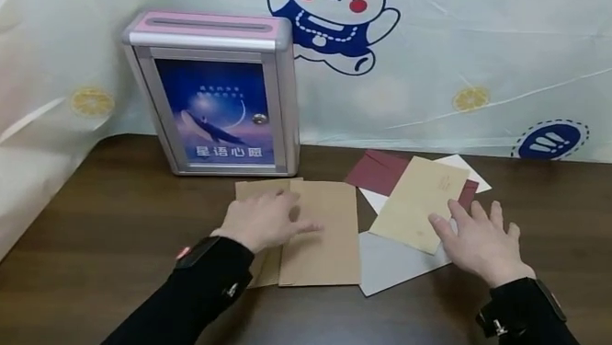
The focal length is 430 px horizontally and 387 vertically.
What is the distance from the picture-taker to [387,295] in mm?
584

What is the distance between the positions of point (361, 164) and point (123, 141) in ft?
1.43

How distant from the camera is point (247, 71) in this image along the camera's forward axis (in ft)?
2.02

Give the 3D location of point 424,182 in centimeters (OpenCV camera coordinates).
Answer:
(20.9, 2.0, 74.1)

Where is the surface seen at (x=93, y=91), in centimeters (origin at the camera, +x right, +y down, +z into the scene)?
(-31.8, -13.8, 74.7)

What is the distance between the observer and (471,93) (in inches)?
27.38

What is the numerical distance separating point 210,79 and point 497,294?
481 mm

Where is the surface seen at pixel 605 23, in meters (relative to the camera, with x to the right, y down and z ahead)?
(0.444, -0.250, 0.570)

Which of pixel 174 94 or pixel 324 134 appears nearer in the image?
pixel 174 94

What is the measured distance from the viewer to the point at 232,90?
2.106ft

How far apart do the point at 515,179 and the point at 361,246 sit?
36.5 cm

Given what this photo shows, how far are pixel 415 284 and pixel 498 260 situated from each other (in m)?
0.17

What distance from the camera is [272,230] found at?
1.788 feet

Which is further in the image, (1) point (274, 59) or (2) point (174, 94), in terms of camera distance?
(2) point (174, 94)

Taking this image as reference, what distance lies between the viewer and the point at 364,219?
68.8 cm

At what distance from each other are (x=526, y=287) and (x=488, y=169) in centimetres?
44.1

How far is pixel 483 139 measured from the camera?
2.560 feet

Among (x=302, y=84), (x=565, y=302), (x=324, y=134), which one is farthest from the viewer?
(x=324, y=134)

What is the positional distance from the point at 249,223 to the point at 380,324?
0.729 feet

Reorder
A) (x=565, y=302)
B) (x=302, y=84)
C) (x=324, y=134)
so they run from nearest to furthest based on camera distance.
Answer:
(x=565, y=302), (x=302, y=84), (x=324, y=134)

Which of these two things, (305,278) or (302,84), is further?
(302,84)

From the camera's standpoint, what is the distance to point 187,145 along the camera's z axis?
73.4 cm

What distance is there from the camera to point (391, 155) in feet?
2.65
